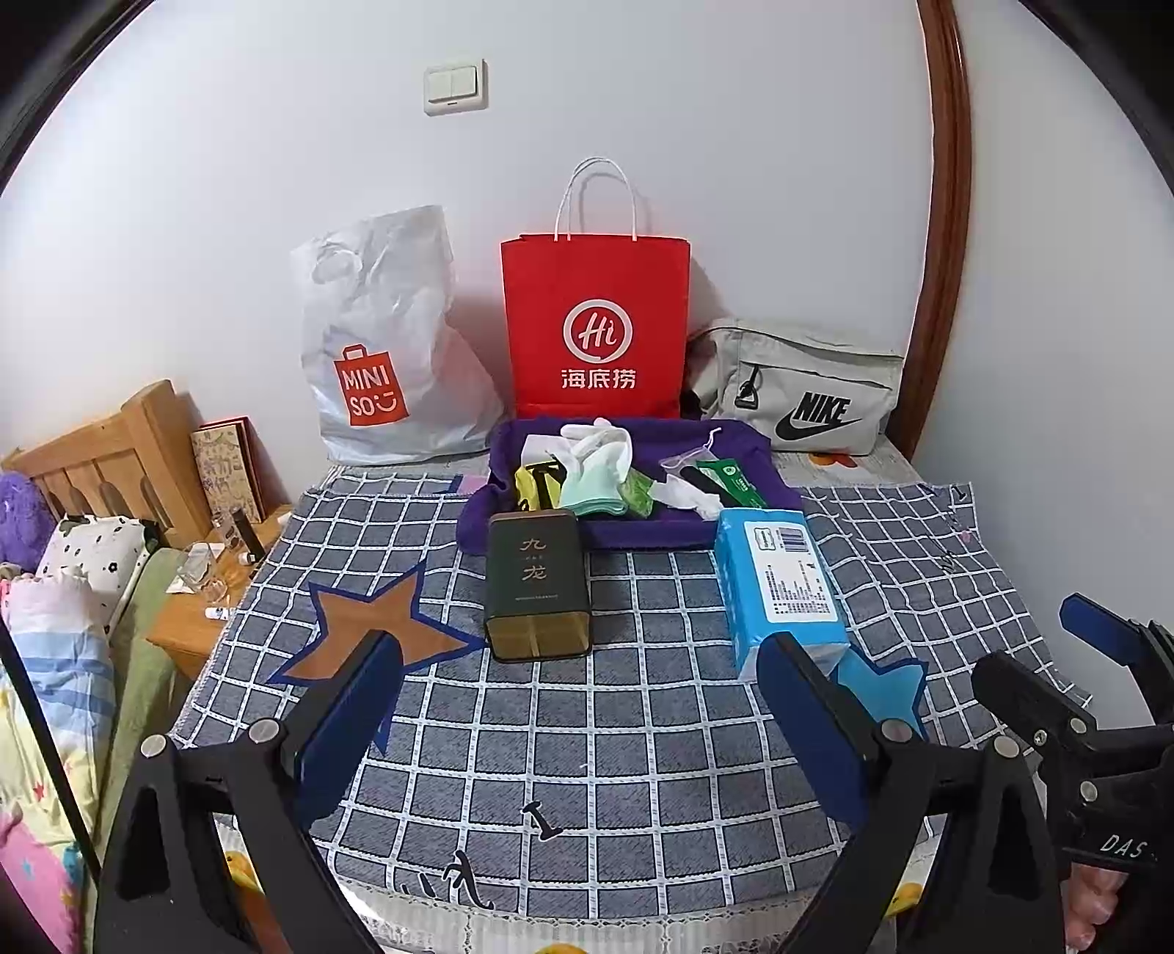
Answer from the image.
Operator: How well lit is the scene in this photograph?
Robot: The scene is brightly and fairly evenly lit.
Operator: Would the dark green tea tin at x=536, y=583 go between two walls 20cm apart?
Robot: Yes
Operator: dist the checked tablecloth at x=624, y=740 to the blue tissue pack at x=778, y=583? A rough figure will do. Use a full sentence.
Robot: As the crow flies, the checked tablecloth at x=624, y=740 to the blue tissue pack at x=778, y=583 is 17cm.
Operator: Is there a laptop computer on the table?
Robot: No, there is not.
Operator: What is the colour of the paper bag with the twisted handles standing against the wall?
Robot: The paper bag is red.
